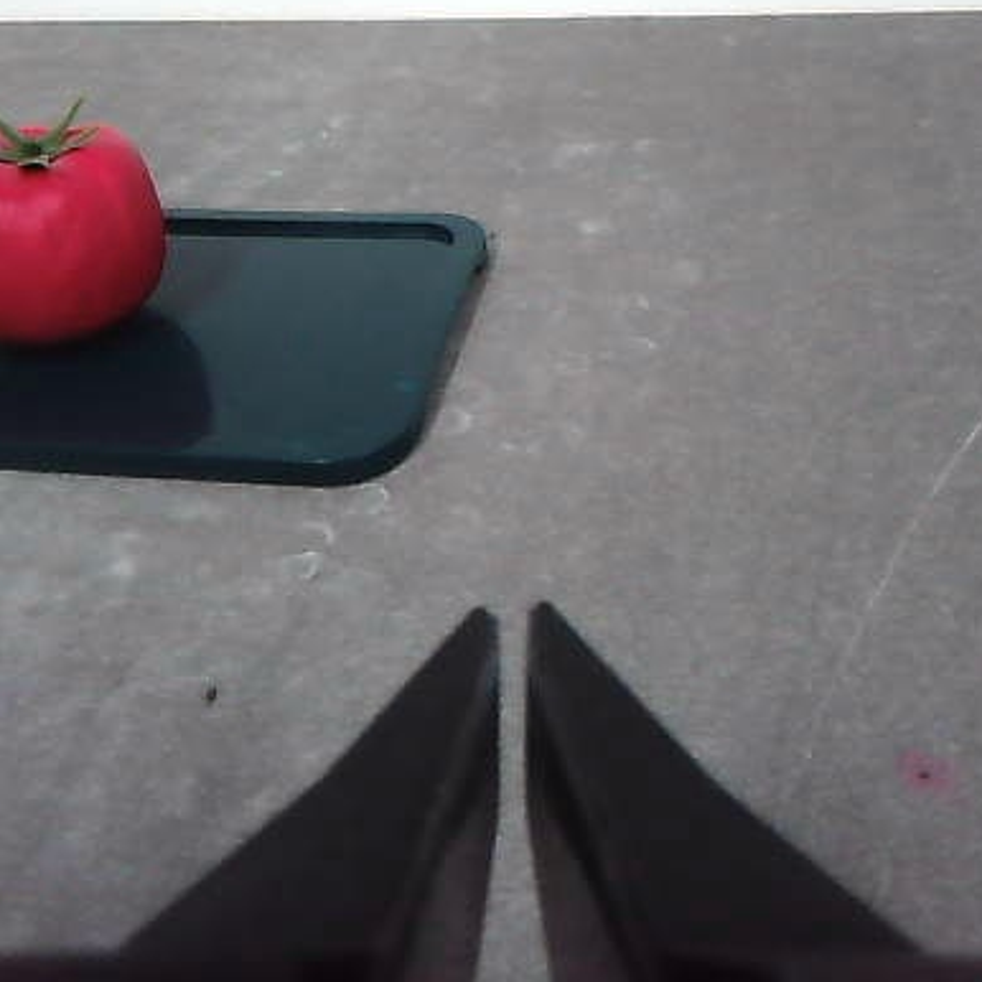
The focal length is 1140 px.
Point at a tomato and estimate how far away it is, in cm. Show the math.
Position in the image: (36, 242)
Edge pixels: (20, 131), (49, 343)
Size in the image = sqrt((49 - 20)^2 + (343 - 131)^2) = 214 px
Actual size: about 7.1 cm
Distance = focal length * actual size / size in the image = 1140 * 7.1 / 214 = 37.8 cm
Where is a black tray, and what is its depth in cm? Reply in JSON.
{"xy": [286, 357], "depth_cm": 38.1}
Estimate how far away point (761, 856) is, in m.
0.076
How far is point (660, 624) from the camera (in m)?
0.279
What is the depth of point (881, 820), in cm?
23.2
